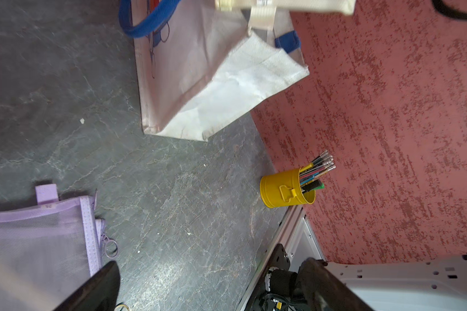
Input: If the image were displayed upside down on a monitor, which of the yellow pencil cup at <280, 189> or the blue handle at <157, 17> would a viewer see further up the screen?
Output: The yellow pencil cup
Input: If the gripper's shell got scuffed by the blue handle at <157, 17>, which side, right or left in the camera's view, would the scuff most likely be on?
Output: Left
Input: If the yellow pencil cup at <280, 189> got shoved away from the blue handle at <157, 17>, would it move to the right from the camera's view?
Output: Yes
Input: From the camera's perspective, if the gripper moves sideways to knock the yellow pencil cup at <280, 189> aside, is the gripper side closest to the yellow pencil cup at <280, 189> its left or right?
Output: Right
